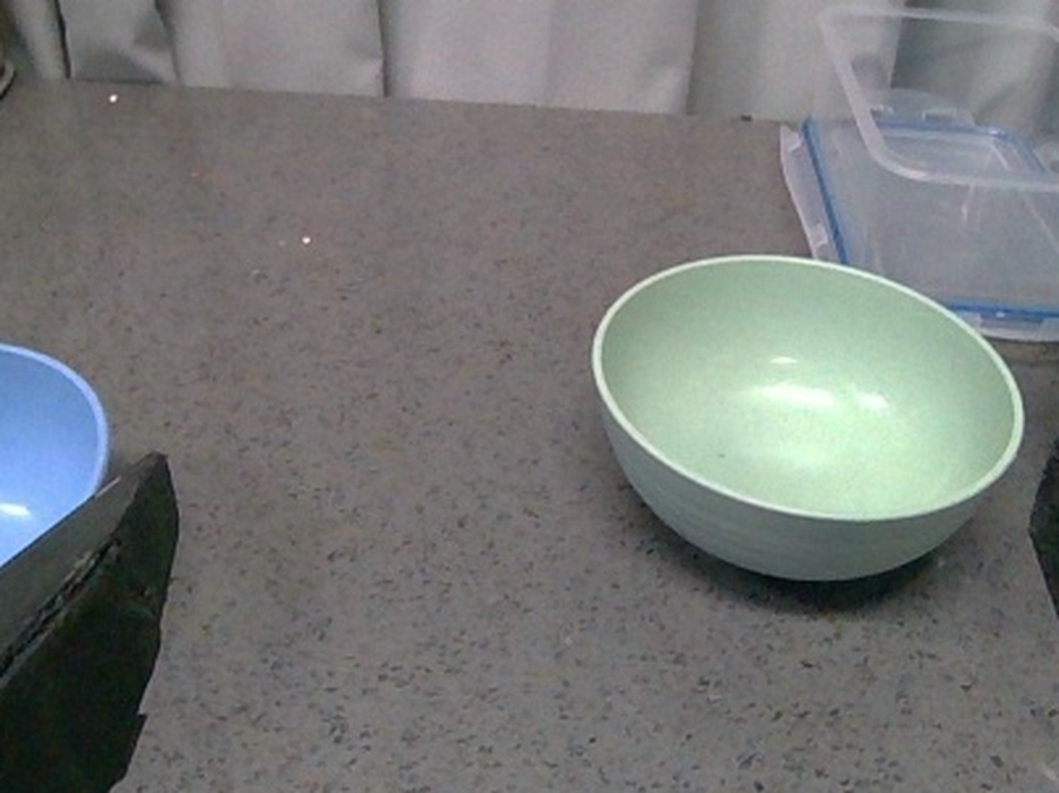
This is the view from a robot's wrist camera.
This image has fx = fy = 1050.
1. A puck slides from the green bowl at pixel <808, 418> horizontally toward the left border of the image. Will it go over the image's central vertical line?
Yes
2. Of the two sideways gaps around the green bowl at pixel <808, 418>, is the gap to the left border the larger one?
Yes
